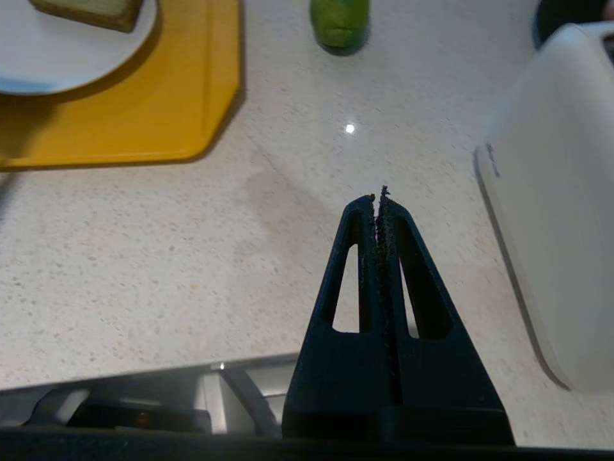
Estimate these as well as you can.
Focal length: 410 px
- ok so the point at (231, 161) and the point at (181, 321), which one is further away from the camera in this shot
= point at (231, 161)
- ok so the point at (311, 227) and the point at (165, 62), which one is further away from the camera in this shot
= point at (165, 62)
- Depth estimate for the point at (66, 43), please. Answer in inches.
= 16.4
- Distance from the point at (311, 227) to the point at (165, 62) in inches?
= 9.2
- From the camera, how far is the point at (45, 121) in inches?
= 15.5
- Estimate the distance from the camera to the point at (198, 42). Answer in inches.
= 17.1
